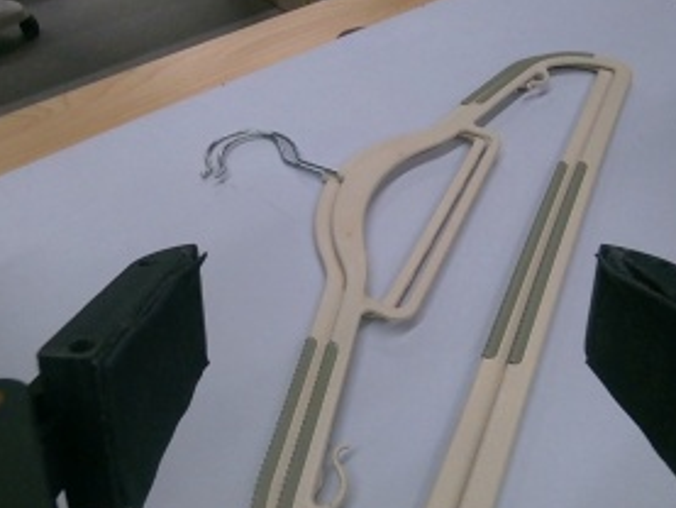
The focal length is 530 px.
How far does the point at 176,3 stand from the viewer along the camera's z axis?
173.9 centimetres

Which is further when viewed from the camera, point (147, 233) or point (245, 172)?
point (245, 172)

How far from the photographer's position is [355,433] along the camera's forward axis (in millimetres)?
220

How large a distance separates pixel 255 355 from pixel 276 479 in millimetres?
57

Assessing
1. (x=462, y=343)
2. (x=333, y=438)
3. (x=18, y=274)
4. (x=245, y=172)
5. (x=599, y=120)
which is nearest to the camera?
(x=333, y=438)

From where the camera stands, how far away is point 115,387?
2.60 inches

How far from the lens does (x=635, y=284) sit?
8.3 centimetres

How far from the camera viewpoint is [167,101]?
402mm

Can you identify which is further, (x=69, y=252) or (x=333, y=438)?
(x=69, y=252)

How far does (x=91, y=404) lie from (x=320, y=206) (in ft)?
0.79

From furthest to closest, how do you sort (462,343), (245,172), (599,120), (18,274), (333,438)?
(599,120)
(245,172)
(18,274)
(462,343)
(333,438)

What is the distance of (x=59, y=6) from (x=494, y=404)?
2.00m

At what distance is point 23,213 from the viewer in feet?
0.98

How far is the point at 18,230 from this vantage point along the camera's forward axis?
29.0 cm

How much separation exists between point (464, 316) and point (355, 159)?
0.398 ft

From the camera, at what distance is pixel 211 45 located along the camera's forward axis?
0.45 meters

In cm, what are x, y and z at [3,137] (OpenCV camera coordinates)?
(-23.6, -8.2, 37.3)

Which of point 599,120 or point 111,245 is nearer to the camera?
point 111,245

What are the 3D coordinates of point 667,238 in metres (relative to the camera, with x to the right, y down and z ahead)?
(0.180, -0.009, 0.287)

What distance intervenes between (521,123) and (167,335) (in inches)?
12.80

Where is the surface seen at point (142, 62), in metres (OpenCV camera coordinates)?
(-0.560, -0.551, 1.513)

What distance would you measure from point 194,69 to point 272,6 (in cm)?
145.3

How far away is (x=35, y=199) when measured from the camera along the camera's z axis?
306mm
